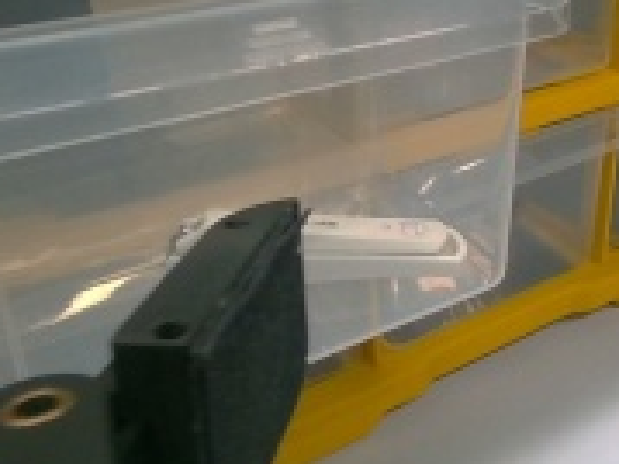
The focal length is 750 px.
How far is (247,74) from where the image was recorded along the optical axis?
12.0 cm

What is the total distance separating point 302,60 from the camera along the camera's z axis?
122mm

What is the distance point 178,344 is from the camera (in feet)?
0.232

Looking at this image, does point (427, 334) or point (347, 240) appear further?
point (427, 334)

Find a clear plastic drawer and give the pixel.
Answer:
(174, 105)

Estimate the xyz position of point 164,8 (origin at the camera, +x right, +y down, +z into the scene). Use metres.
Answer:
(-0.020, -0.032, 0.114)

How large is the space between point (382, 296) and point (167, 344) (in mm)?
105

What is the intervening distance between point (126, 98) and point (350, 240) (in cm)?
7.1

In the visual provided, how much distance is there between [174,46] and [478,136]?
2.80 inches

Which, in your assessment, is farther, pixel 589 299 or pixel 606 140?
pixel 589 299

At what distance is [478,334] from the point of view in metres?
0.311

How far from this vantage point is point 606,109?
289 mm

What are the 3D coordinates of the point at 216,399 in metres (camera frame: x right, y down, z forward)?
(-0.008, 0.015, 0.073)

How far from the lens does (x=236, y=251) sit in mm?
89

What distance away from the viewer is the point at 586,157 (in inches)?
11.18

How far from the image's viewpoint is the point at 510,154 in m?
0.161

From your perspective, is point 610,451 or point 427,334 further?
point 427,334
